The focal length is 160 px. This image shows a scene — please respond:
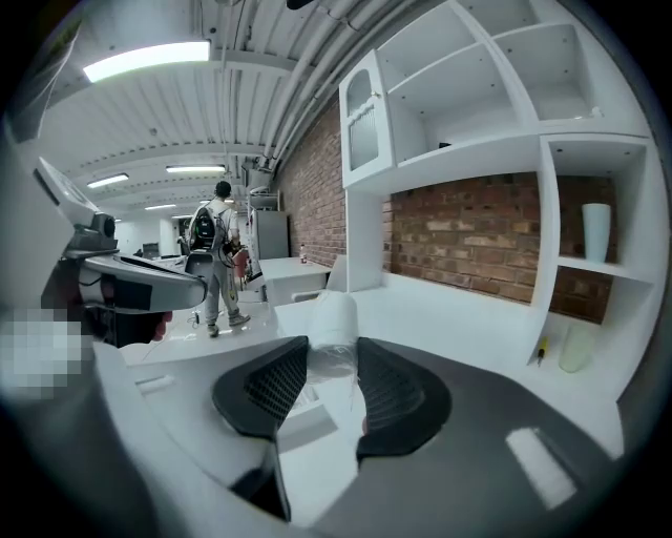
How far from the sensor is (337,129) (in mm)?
1208

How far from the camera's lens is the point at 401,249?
834mm

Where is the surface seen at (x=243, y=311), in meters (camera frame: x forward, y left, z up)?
(2.127, 1.344, -0.736)

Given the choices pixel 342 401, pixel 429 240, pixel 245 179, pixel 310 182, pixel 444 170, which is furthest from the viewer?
pixel 245 179

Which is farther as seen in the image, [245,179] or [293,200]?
[245,179]

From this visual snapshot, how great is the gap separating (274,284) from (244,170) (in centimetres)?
351.9

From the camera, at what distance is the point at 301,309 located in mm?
596

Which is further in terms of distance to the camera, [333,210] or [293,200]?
[293,200]

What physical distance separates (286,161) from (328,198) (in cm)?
197.4

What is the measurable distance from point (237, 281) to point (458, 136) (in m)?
3.65

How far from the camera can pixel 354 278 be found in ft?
2.55

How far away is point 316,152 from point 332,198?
694 mm

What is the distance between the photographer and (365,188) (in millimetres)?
695

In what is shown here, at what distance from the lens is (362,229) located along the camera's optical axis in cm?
76.9

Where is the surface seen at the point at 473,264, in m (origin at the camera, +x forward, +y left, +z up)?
(0.524, -0.559, -0.010)

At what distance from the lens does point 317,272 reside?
1.34 meters

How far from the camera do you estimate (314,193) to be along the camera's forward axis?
172.5 centimetres

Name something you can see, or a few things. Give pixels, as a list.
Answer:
- backpack (205, 229)
- white cup (595, 232)
